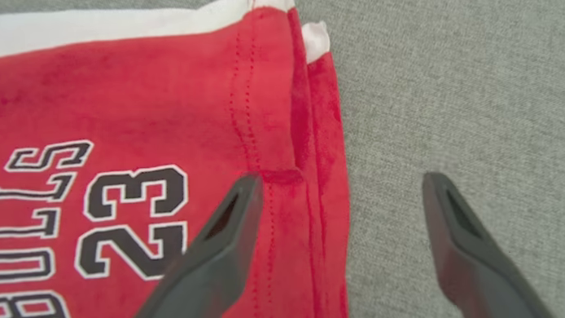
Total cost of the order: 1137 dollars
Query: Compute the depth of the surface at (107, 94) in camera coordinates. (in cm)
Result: Relative to the camera, the surface at (107, 94) sits at a depth of 14.8 cm.
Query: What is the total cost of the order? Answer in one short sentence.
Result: The order costs 1137 dollars in total.
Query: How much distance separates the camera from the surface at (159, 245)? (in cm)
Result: The camera sees the surface at (159, 245) at a depth of 13.2 cm.
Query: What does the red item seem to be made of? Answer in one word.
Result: Fabric
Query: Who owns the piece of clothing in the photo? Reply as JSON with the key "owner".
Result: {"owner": "can't tell from the photo"}
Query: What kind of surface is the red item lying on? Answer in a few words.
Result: A plain grey surface
